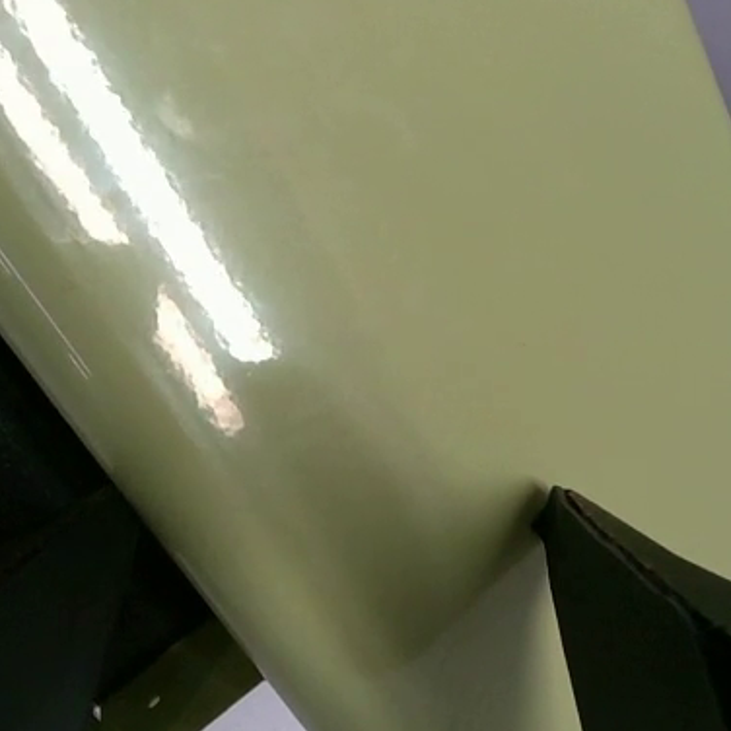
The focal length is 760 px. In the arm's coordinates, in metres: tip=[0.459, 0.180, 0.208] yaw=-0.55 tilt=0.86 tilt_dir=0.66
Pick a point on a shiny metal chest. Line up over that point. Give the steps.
Shiny metal chest: pixel (331, 175)
Spot straight below the gripper: (337, 504)
Error right in the picture ≈ -0.007 m
Error up in the picture ≈ 0.059 m
Picture right, in the arm's axes = (cos(yaw), sin(yaw)) = (cos(-0.55), sin(-0.55)) = (0.853, -0.523)
Picture up, in the arm's axes = (-sin(yaw), cos(yaw)) = (0.523, 0.853)
Move = error right · picture right + error up · picture up = -0.007 · (0.853, -0.523) + 0.059 · (0.523, 0.853) = (0.025, 0.054) m
Goal = tip + move = (0.459, 0.180) + (0.025, 0.054) = (0.484, 0.234) m
Length of the move = √(0.025² + 0.054²) = 0.060 m
Lined up to begin with (within 0.02 m)? 0.060 ≥ 0.02, so no
